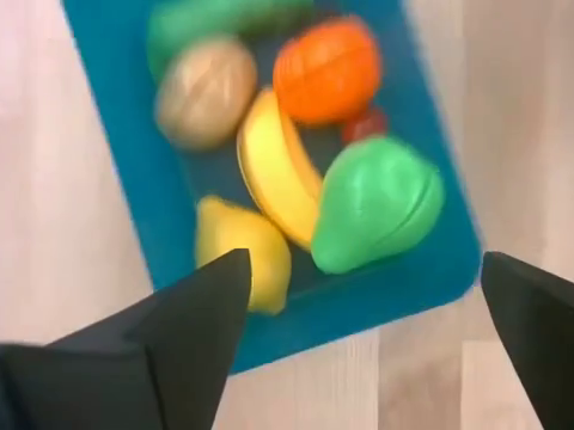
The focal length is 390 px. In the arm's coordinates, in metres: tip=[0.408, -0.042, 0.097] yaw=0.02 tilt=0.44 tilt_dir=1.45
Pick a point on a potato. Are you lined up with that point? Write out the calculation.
Potato: pixel (206, 91)
Going straight down, the gripper lands at: (343, 266)
Error right in the image ≈ -0.061 m
Error up in the image ≈ 0.078 m
Image right, in the arm's axes = (cos(yaw), sin(yaw)) = (cos(0.02), sin(0.02)) = (1.000, 0.020)
Image up, in the arm's axes = (-sin(yaw), cos(yaw)) = (-0.020, 1.000)
Move = error right × image right + error up × image up = -0.061 × (1.000, 0.020) + 0.078 × (-0.020, 1.000) = (-0.063, 0.077) m
Goal = tip + move = (0.408, -0.042) + (-0.063, 0.077) = (0.345, 0.035) m
Length of the move = √((-0.063)² + 0.077²) = 0.099 m
Lined up (within 0.02 m)? 0.099 ≥ 0.02, so no
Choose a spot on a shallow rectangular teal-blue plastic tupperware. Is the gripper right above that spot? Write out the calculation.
Shallow rectangular teal-blue plastic tupperware: pixel (339, 305)
Going straight down, the gripper lands at: (343, 266)
Error right in the image ≈ 0.001 m
Error up in the image ≈ -0.021 m
Image right, in the arm's axes = (cos(yaw), sin(yaw)) = (cos(0.02), sin(0.02)) = (1.000, 0.020)
Image up, in the arm's axes = (-sin(yaw), cos(yaw)) = (-0.020, 1.000)
Move = error right × image right + error up × image up = 0.001 × (1.000, 0.020) + (-0.021) × (-0.020, 1.000) = (0.001, -0.021) m
Goal = tip + move = (0.408, -0.042) + (0.001, -0.021) = (0.409, -0.063) m
Length of the move = √(0.001² + (-0.021)²) = 0.021 m
Lined up (within 0.02 m)? 0.021 ≥ 0.02, so no
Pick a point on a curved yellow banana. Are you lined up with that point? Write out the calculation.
Curved yellow banana: pixel (284, 179)
Going straight down, the gripper lands at: (343, 266)
Error right in the image ≈ -0.027 m
Error up in the image ≈ 0.040 m
Image right, in the arm's axes = (cos(yaw), sin(yaw)) = (cos(0.02), sin(0.02)) = (1.000, 0.020)
Image up, in the arm's axes = (-sin(yaw), cos(yaw)) = (-0.020, 1.000)
Move = error right × image right + error up × image up = -0.027 × (1.000, 0.020) + 0.040 × (-0.020, 1.000) = (-0.028, 0.039) m
Goal = tip + move = (0.408, -0.042) + (-0.028, 0.039) = (0.380, -0.003) m
Length of the move = √((-0.028)² + 0.039²) = 0.048 m
Lined up (within 0.02 m)? 0.048 ≥ 0.02, so no
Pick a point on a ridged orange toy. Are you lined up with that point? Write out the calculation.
Ridged orange toy: pixel (328, 66)
Going straight down, the gripper lands at: (343, 266)
Error right in the image ≈ -0.007 m
Error up in the image ≈ 0.088 m
Image right, in the arm's axes = (cos(yaw), sin(yaw)) = (cos(0.02), sin(0.02)) = (1.000, 0.020)
Image up, in the arm's axes = (-sin(yaw), cos(yaw)) = (-0.020, 1.000)
Move = error right × image right + error up × image up = -0.007 × (1.000, 0.020) + 0.088 × (-0.020, 1.000) = (-0.009, 0.088) m
Goal = tip + move = (0.408, -0.042) + (-0.009, 0.088) = (0.399, 0.046) m
Length of the move = √((-0.009)² + 0.088²) = 0.088 m
Lined up (within 0.02 m)? 0.088 ≥ 0.02, so no
